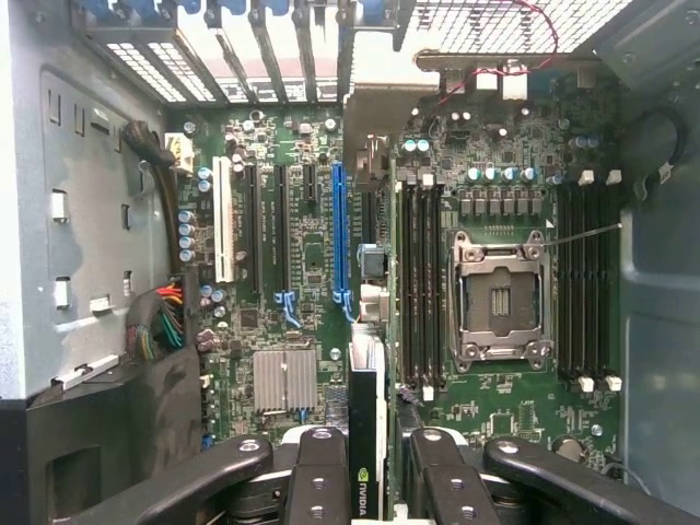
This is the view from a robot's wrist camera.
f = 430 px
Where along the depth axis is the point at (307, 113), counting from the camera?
About 30.8 centimetres.
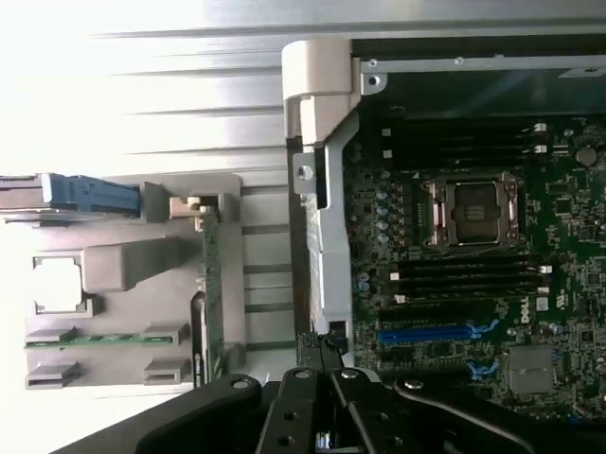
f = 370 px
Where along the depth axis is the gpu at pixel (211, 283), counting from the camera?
About 29.4 centimetres.
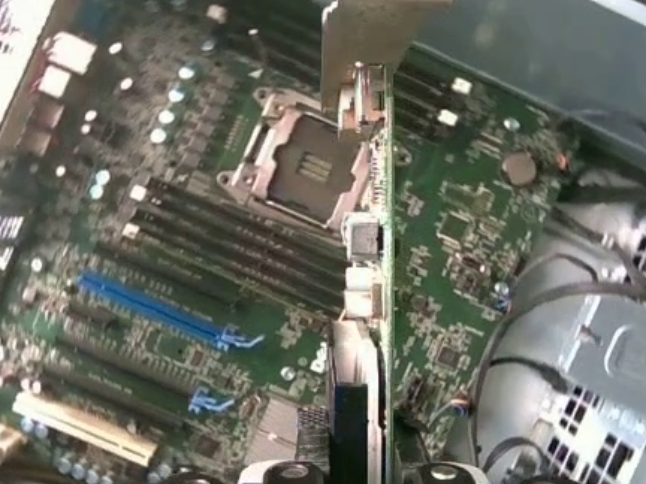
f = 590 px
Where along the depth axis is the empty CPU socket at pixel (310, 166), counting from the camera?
About 35.6 centimetres.
